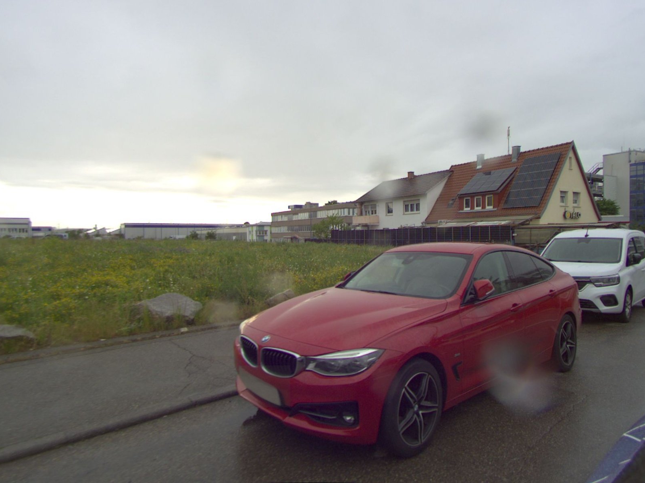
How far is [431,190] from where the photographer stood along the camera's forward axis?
4051cm

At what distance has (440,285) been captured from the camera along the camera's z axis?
16.0 ft

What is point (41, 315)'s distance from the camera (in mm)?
6064

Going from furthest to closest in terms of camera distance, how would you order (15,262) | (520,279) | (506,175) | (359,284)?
1. (506,175)
2. (15,262)
3. (359,284)
4. (520,279)

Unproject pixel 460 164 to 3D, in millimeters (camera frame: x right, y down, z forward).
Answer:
(14330, -7717, 41774)

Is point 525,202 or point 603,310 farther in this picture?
point 525,202

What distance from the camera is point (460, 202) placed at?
37.8 meters

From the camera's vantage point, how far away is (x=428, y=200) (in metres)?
40.4

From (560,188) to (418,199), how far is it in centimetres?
1336

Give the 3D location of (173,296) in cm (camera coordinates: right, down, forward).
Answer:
(-253, 91, 676)

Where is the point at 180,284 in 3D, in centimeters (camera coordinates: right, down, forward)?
(-312, 91, 875)

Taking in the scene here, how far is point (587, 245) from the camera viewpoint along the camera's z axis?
9.71 meters

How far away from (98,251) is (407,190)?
3220 centimetres

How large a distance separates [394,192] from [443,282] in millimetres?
40726

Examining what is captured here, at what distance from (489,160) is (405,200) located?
9.08 m

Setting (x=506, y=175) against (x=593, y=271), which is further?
(x=506, y=175)

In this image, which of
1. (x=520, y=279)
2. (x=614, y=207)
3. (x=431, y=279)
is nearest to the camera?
(x=520, y=279)

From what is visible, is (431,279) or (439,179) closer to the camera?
(431,279)

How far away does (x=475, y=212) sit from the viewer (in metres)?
36.6

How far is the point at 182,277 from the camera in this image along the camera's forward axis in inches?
352

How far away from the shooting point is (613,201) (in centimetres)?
6864

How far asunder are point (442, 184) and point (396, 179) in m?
9.50

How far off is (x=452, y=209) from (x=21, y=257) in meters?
33.8
